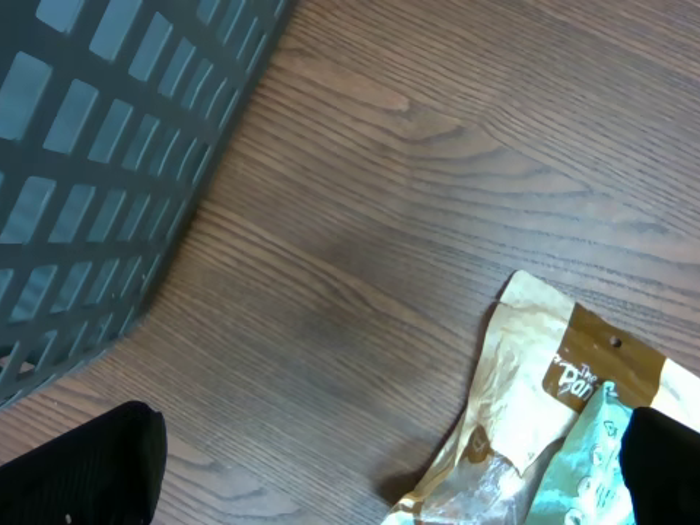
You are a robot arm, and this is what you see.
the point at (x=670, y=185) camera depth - 11.4 inches
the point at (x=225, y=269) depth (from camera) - 13.3 inches
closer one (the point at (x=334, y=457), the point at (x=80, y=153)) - The point at (x=80, y=153)
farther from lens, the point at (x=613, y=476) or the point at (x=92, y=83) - The point at (x=613, y=476)
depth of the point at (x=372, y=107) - 12.6 inches
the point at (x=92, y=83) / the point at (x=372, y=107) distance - 7.3 inches
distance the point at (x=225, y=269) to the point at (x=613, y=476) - 10.8 inches
